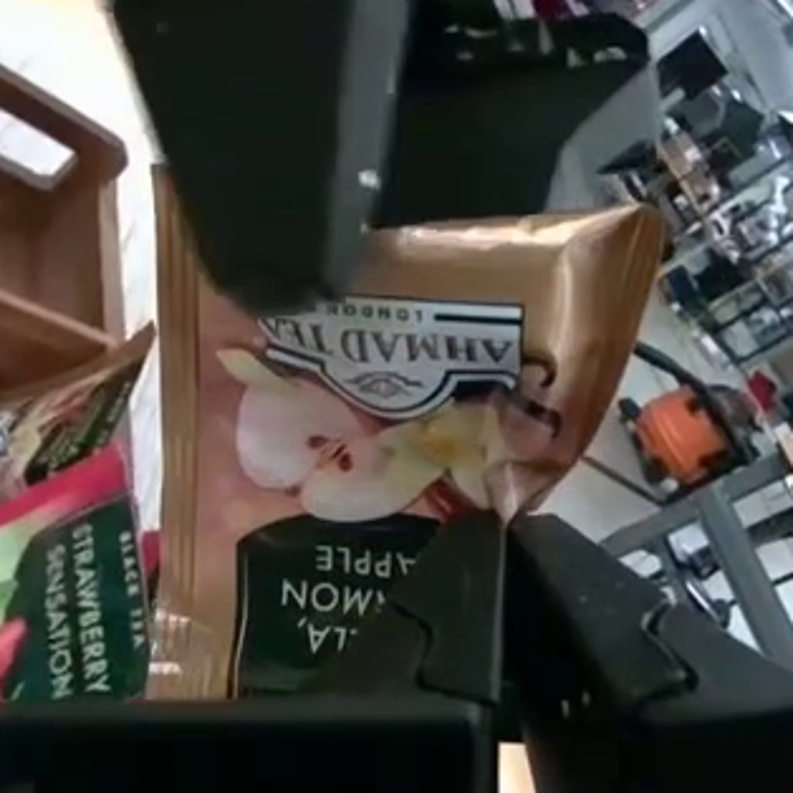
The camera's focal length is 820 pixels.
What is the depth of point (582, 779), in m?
0.071
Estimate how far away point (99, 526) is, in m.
0.166
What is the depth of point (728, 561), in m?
2.525
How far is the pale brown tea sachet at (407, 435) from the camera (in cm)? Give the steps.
True size ≈ 5.6 cm
Endpoints: (165, 433), (589, 437)
Size in pixels = √((589 - 165)² + (437 - 433)²) = 424 px
Distance from the camera = focal length × true size / size in pixels = 820 × 5.6 / 424 = 10.8 cm
